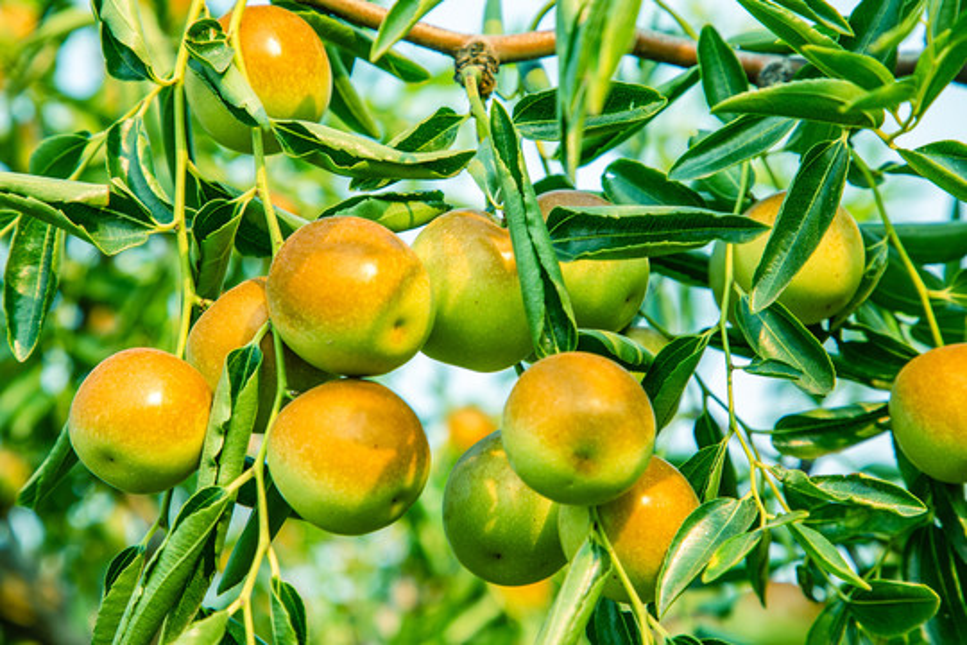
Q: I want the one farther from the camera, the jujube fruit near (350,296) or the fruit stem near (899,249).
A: The fruit stem, by depth.
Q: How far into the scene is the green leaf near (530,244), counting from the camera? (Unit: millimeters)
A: Looks like 309 mm.
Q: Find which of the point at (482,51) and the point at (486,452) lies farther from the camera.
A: I think the point at (482,51).
